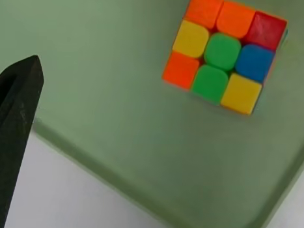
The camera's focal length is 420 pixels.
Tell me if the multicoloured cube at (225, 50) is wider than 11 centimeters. No.
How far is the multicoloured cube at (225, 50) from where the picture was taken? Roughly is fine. 23 centimeters.
